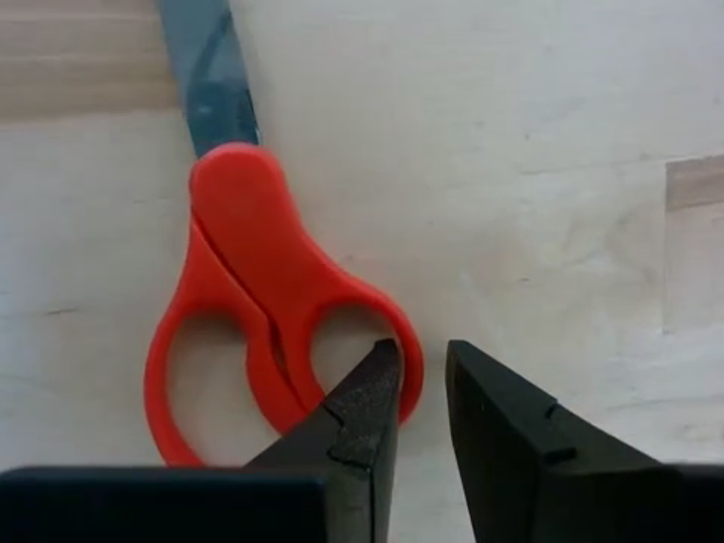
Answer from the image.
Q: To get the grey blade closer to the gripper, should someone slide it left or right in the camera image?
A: Right.
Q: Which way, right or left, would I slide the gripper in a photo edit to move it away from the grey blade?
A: Right.
